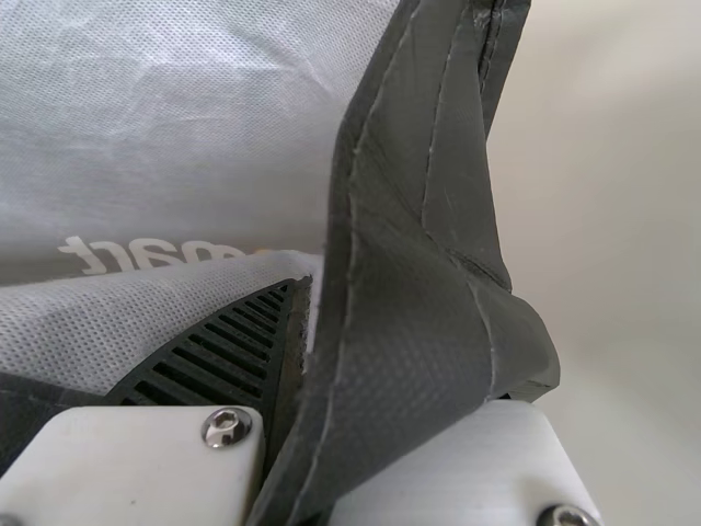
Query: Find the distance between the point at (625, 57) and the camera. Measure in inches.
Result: 12
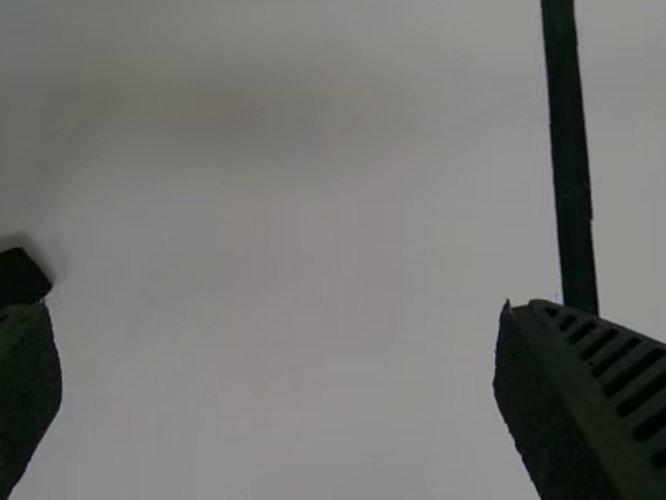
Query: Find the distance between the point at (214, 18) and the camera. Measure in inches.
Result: 15
